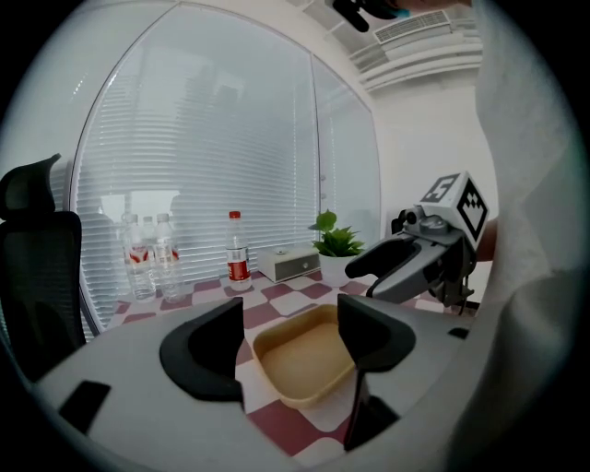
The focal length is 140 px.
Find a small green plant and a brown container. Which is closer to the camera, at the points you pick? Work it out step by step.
Small green plant: at (336, 243), depth ≈ 38.7 cm
Brown container: at (301, 354), depth ≈ 16.6 cm
Compare the depths: 16.6 < 38.7
Closer: brown container
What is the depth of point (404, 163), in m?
1.243
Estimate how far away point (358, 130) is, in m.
1.026
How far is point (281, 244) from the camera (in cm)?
64.0
